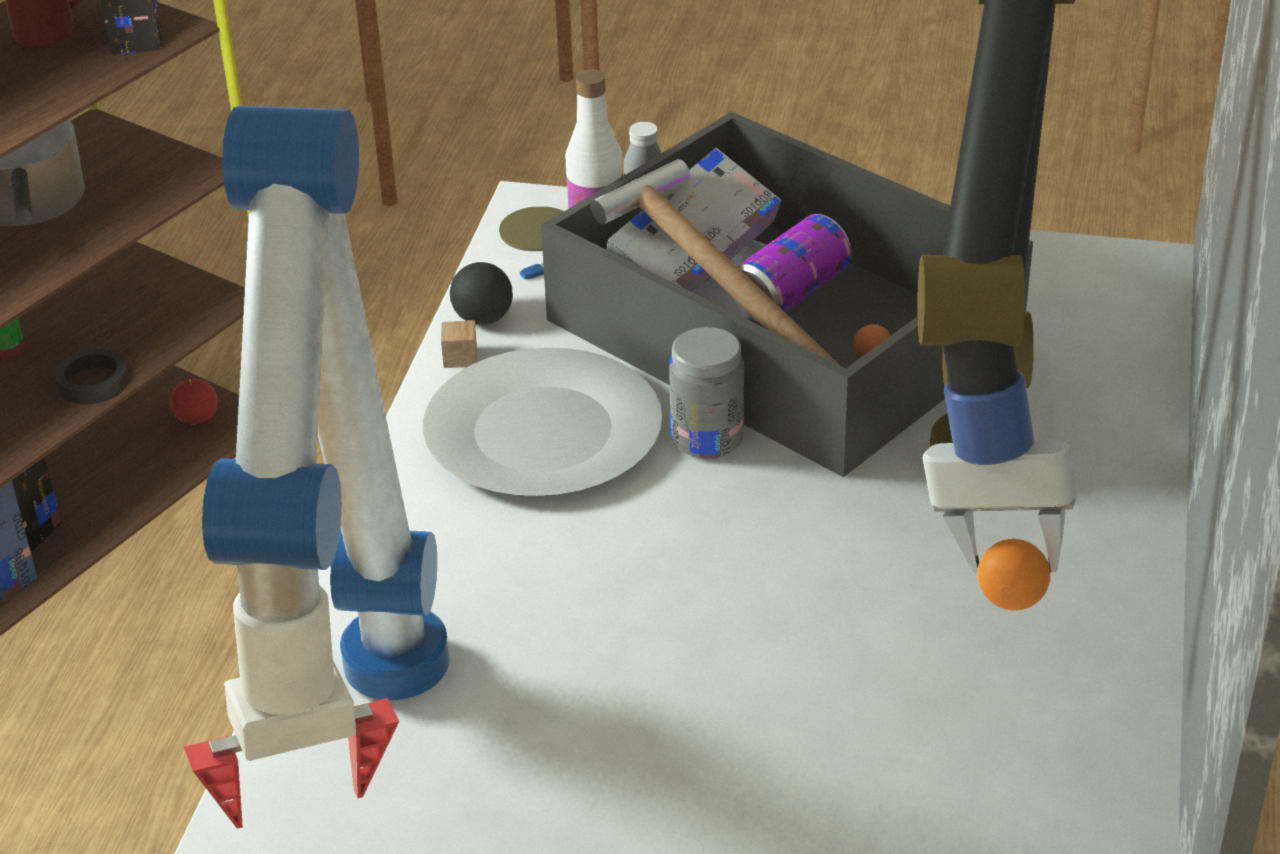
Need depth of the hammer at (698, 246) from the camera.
7.2 feet
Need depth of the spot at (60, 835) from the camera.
9.3 feet
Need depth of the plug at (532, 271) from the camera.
7.9 feet
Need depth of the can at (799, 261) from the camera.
7.2 feet
